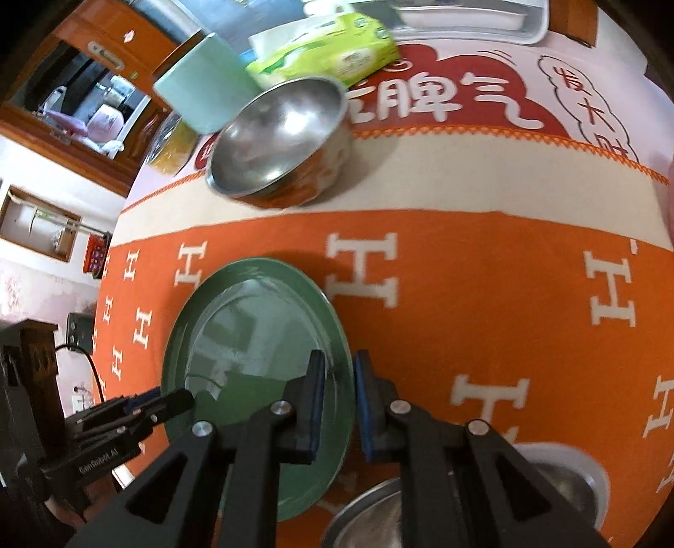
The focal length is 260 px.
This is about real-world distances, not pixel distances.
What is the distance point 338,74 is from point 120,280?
1.361ft

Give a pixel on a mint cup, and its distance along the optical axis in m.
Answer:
(202,92), 0.201 m

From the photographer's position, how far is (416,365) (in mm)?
134

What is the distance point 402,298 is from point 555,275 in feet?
0.321

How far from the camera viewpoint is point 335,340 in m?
0.128

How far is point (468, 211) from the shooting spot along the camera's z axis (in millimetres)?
139

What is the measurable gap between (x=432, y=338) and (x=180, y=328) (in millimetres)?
189

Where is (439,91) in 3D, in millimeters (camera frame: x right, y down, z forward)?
(90, -177, 165)

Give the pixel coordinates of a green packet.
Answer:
[332, 46]

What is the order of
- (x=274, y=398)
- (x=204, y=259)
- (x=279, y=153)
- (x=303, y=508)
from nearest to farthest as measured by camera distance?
(x=303, y=508)
(x=274, y=398)
(x=279, y=153)
(x=204, y=259)

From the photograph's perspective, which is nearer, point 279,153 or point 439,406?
point 439,406

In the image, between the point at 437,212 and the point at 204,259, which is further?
the point at 204,259

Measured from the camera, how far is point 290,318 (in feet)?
0.500

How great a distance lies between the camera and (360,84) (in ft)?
0.651

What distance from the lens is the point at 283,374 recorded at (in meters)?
0.146

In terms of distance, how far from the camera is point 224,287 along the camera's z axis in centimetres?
18.0

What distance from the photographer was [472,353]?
0.124 metres

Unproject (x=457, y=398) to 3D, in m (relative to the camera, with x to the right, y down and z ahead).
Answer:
(0.065, 0.059, 0.121)

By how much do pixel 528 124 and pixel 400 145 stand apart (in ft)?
0.372
